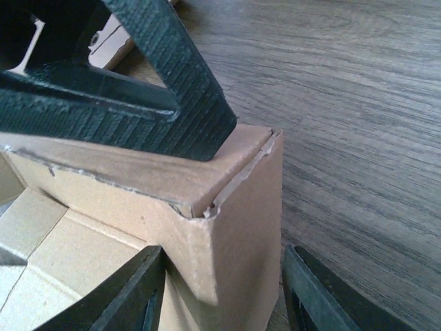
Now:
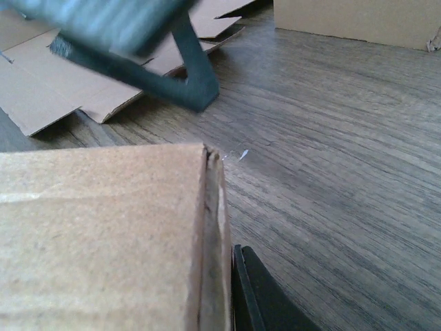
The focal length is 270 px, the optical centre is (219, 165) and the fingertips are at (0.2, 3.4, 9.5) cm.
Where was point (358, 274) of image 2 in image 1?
[301, 186]
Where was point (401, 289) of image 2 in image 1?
[334, 191]
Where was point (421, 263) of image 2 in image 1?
[352, 168]
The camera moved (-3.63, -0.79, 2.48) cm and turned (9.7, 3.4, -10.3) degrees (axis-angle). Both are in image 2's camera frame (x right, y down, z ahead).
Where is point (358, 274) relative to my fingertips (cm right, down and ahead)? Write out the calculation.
Same point in image 1: (301, 186)
Lens distortion: small
Corrected for the turn = (301, 186) rotated by (-9.7, -3.4, 10.3) degrees = (277, 245)
Shift in x = 277 - 358 = -81 px
Pixels from centre = 277 - 219 = 58 px
Depth = (focal length × move right - pixels from centre × move ahead) / shift = (270 × (-3.63) - 58 × 2.48) / (-81) = (-980.1 - 143.84) / (-81) = -1123.94 / (-81) = 13.9 cm
Right of the camera ≈ 7.3 cm
Down from the camera ≈ 5.7 cm
Offset = (right, down, depth) - fingertips = (7.3, 5.7, 13.9) - (0.2, 3.4, 9.5) = (7.1, 2.3, 4.4) cm
Between the fingers? no
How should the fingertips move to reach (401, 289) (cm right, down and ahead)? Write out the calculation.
Same point in image 1: (334, 191)
Lens distortion: small
Corrected for the turn = (334, 191) rotated by (-9.7, -3.4, 10.3) degrees = (309, 256)
Shift in x = 309 - 401 = -92 px
Pixels from centre = 309 - 219 = 90 px
Depth = (focal length × move right - pixels from centre × move ahead) / shift = (270 × (-3.63) - 90 × 2.48) / (-92) = (-980.1 - 223.2) / (-92) = -1203.3 / (-92) = 13.1 cm
Right of the camera ≈ 9.0 cm
Down from the camera ≈ 6.1 cm
Offset = (right, down, depth) - fingertips = (9.0, 6.1, 13.1) - (0.2, 3.4, 9.5) = (8.8, 2.7, 3.6) cm
Between the fingers? no
